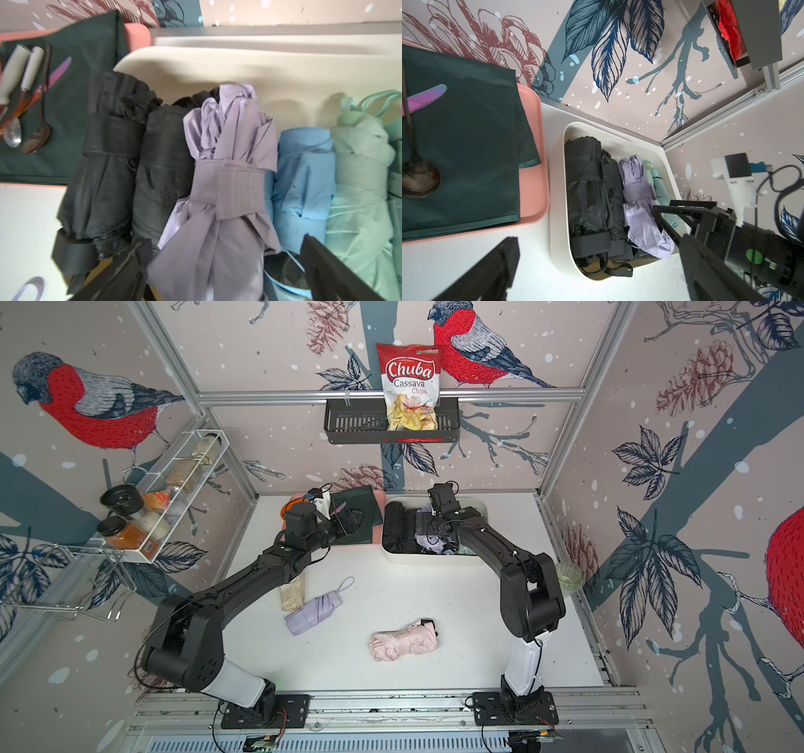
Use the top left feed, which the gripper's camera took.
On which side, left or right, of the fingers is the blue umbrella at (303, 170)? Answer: Right
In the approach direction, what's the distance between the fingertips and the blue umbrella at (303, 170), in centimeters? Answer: 6.5 cm
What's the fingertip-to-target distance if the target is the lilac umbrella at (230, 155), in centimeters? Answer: 5.6 cm
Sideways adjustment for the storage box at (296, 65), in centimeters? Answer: Right: 7.9 cm
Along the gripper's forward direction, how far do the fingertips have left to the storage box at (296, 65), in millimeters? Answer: 148 mm
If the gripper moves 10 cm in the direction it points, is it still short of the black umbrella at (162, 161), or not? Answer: No
